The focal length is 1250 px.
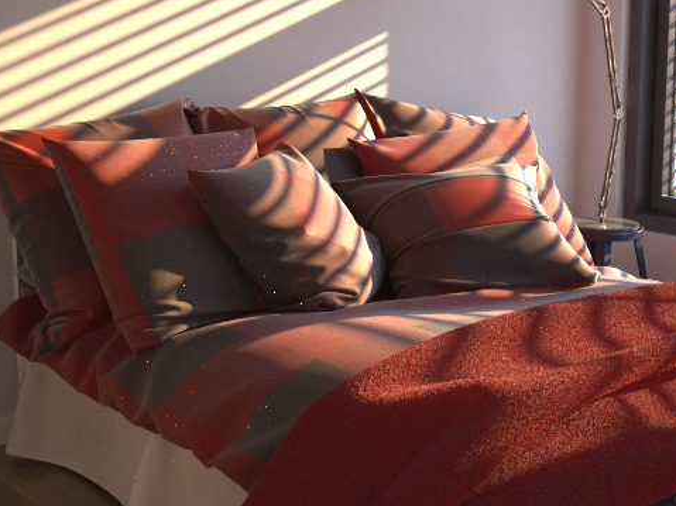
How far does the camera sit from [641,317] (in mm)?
2901

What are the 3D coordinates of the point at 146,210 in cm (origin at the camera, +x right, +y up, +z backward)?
(-50, 11, -325)

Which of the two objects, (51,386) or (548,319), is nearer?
(548,319)

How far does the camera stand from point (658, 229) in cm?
503

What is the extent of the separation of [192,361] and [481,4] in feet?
7.54

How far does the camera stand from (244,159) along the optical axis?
3.67 meters

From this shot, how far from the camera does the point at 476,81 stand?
480 centimetres

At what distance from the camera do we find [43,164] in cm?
342

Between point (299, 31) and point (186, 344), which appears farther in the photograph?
point (299, 31)

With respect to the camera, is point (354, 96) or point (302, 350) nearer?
point (302, 350)

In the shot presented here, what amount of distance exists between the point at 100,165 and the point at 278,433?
98 cm

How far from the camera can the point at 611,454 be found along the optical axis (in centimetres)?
226

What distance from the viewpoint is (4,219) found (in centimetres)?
373

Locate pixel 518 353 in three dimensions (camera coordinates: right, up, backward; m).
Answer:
(0.39, -0.21, -2.66)

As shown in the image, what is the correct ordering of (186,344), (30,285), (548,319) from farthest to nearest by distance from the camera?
(30,285)
(186,344)
(548,319)

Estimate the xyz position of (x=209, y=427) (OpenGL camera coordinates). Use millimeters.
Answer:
(-286, -390, -2814)

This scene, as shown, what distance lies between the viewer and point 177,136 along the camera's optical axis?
3.72 meters

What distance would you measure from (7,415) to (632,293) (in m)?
1.94

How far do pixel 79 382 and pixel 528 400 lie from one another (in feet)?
4.60

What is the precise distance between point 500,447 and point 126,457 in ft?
4.63

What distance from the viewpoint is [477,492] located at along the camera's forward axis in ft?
7.23

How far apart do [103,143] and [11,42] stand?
57 cm

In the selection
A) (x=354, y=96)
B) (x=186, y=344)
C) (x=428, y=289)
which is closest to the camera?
(x=186, y=344)
